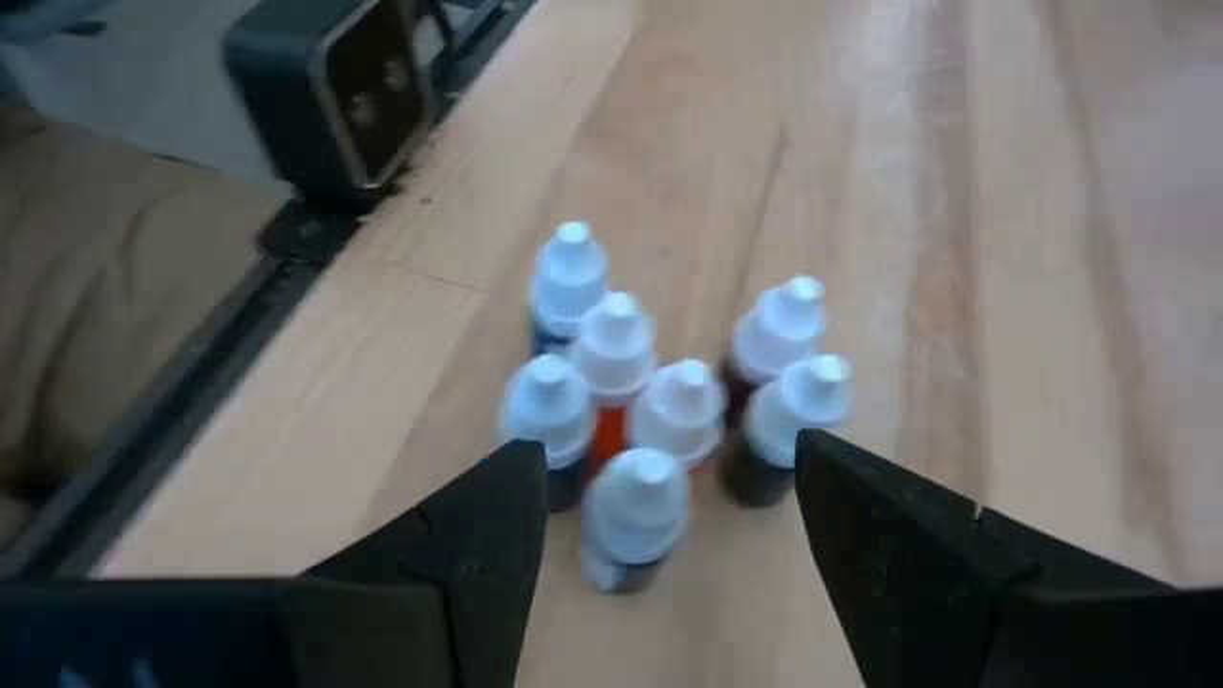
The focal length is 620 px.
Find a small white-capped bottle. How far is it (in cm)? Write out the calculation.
Pixel: (570, 258)
Edge pixels: (530, 288), (606, 288)
Size in the image = 606 - 530 = 76 px
Physical size ≈ 1.7 cm
Distance = focal length · physical size / size in the image = 620 · 1.7 / 76 = 13.9 cm
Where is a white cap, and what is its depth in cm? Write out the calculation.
Pixel: (677, 409)
Edge pixels: (643, 393), (723, 426)
Size in the image = √((723 - 643)² + (426 - 393)²) = 87 px
Physical size ≈ 1.6 cm
Distance = focal length · physical size / size in the image = 620 · 1.6 / 87 = 11.4 cm
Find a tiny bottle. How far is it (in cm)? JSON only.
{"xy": [805, 402], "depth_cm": 11.5}
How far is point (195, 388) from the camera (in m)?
0.15
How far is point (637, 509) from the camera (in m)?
0.10
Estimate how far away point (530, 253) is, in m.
0.18
